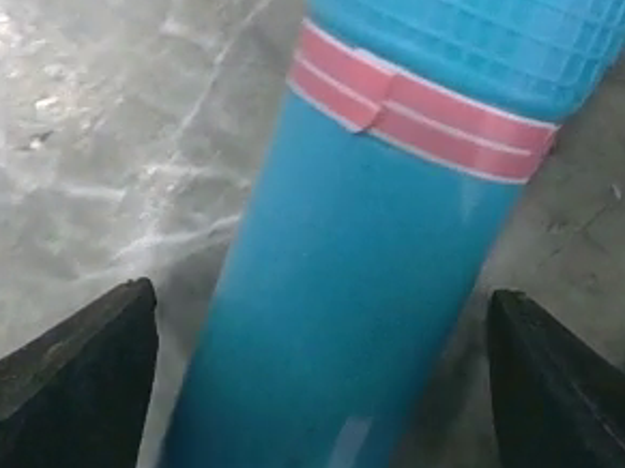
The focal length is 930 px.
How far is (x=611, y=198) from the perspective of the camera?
5.83 inches

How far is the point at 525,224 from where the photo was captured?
5.92 inches

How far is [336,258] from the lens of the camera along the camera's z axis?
0.12 m

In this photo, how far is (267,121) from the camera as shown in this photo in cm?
15.0

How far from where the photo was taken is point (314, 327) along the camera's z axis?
4.78 inches

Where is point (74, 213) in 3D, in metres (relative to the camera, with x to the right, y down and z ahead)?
(-0.040, -0.004, 0.158)

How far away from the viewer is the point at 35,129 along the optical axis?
0.15m

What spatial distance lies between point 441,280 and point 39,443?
2.07 inches

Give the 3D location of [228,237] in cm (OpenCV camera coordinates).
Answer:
(-1.4, 0.0, 15.6)

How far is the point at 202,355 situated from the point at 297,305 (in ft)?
0.07

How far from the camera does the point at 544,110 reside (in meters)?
0.11

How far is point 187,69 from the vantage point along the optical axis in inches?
5.86

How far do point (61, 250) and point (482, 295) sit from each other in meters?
0.07

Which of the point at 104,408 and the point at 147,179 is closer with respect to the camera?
the point at 104,408

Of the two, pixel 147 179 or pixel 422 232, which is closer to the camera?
pixel 422 232

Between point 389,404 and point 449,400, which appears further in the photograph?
point 449,400

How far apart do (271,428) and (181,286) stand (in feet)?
0.13

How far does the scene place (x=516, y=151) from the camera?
113 mm

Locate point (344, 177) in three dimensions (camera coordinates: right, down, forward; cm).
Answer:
(0.4, -0.7, 11.4)

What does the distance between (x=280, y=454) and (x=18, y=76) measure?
0.243 ft

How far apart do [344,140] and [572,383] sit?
0.127ft
